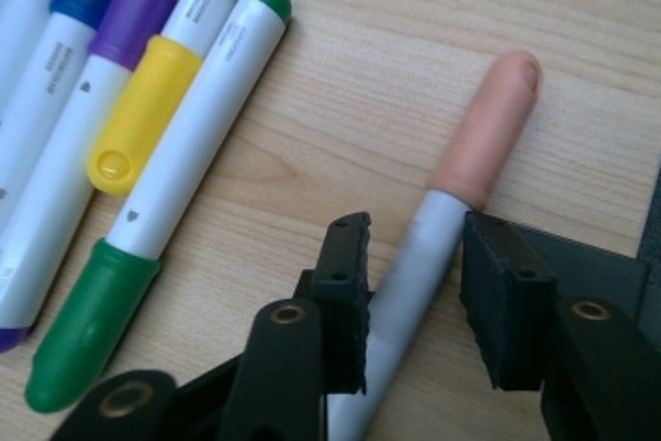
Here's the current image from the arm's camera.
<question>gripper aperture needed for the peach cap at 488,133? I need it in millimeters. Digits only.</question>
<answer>16</answer>
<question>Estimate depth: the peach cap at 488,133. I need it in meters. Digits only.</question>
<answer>0.114</answer>
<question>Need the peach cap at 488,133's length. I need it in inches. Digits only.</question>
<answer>1.8</answer>
